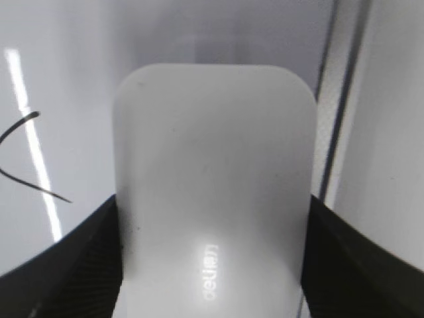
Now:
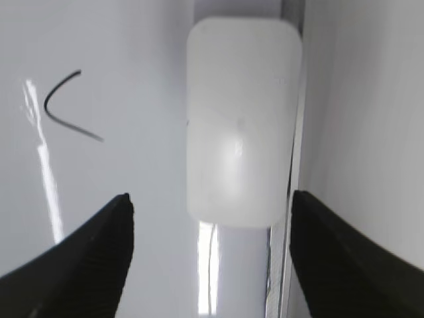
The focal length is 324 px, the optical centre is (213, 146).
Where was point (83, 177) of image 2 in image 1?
[50, 242]
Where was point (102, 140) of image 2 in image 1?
[70, 203]
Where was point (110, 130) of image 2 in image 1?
[82, 189]
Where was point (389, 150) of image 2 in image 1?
out of view
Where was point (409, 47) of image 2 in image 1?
out of view
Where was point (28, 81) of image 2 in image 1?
out of view
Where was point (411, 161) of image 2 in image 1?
out of view
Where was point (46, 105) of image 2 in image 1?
out of view
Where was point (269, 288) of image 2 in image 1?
out of view
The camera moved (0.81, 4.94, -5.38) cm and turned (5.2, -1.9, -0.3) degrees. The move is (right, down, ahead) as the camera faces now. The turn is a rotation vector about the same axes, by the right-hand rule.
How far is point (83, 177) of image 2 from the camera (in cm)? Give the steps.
In image 1: (50, 242)
Lens distortion: small
Without the rotation = (50, 242) rotated by (-5.2, 1.9, 0.3) degrees = (58, 272)
Parallax in y = 272 − 177 = 95 px
Pixels from centre = 272 − 146 = 126 px
Depth = (focal length × move down − pixels from centre × move ahead) / parallax = (324 × 4.94 − 126 × (-5.38)) / 95 = (1600.56 − (-677.88)) / 95 = 2278.44 / 95 = 24.0 cm
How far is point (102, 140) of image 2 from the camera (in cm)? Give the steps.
In image 1: (70, 203)
Lens distortion: small
Without the rotation = (70, 203) rotated by (-5.2, 1.9, 0.3) degrees = (80, 232)
Parallax in y = 232 − 140 = 92 px
Pixels from centre = 232 − 146 = 86 px
Depth = (focal length × move down − pixels from centre × move ahead) / parallax = (324 × 4.94 − 86 × (-5.38)) / 92 = (1600.56 − (-462.68)) / 92 = 2063.24 / 92 = 22.4 cm
